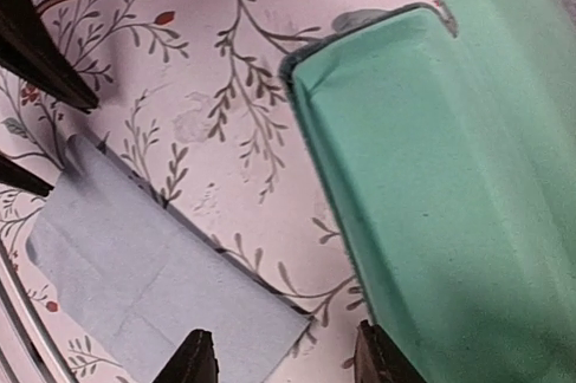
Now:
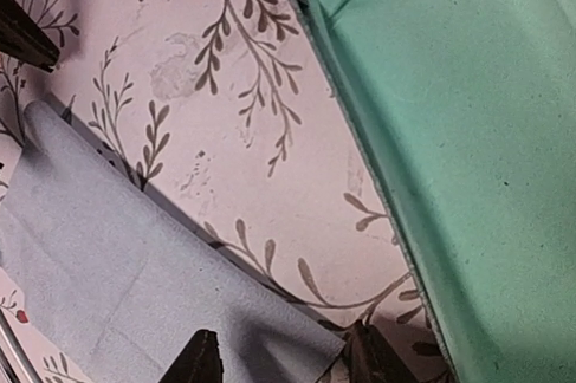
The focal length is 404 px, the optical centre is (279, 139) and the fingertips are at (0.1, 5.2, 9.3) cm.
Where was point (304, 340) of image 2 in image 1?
[280, 321]
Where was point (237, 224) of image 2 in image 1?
[235, 236]
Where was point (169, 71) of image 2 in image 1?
[188, 121]
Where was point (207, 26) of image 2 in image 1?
[218, 89]
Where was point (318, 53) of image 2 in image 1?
[298, 121]
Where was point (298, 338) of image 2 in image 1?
[276, 320]
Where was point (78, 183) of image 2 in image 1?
[111, 201]
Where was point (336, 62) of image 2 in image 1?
[310, 126]
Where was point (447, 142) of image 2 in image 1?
[386, 185]
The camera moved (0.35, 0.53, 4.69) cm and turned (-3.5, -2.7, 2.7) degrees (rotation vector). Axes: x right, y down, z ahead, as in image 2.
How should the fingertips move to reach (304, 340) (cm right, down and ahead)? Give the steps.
In image 1: (280, 321)
Lens distortion: significant, but it mostly cancels in the depth
Corrected for the turn = (280, 321) rotated by (3.5, 2.7, -2.7) degrees = (307, 292)
Parallax in y = 292 - 340 = -48 px
Pixels from centre = 292 - 139 = 153 px
Depth = (focal length * move down - pixels from centre * move ahead) / parallax = (404 * 0.53 - 153 * 4.69) / (-48) = (214.12 - 717.57) / (-48) = -503.45 / (-48) = 10.5 cm
Right of the camera ~ 0.7 cm
Down from the camera ~ 5.7 cm
Offset = (right, down, depth) - fingertips = (0.7, 5.7, 10.5) - (0.1, 5.2, 9.3) = (0.6, 0.5, 1.2) cm
Would closing now pinch that exact spot? maybe
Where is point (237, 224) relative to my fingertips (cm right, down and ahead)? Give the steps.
In image 1: (235, 236)
Lens distortion: small
Corrected for the turn = (235, 236) rotated by (3.5, 2.7, -2.7) degrees = (259, 211)
Parallax in x = 259 - 237 = 22 px
Pixels from centre = 259 - 279 = -20 px
Depth = (focal length * move right - pixels from centre * move ahead) / parallax = (404 * 0.35 - (-20) * 4.69) / 22 = (141.4 - (-93.8)) / 22 = 235.2 / 22 = 10.7 cm
Right of the camera = (x - centre x) * depth / focal length = (237 - 279) * 10.7 / 404 = -1.1 cm
Down from the camera = (y - centre y) * depth / focal length = (224 - 139) * 10.7 / 404 = 2.3 cm
Offset = (right, down, depth) - fingertips = (-1.1, 2.3, 10.7) - (0.1, 5.2, 9.3) = (-1.2, -2.9, 1.4) cm
Would closing now pinch that exact spot? no
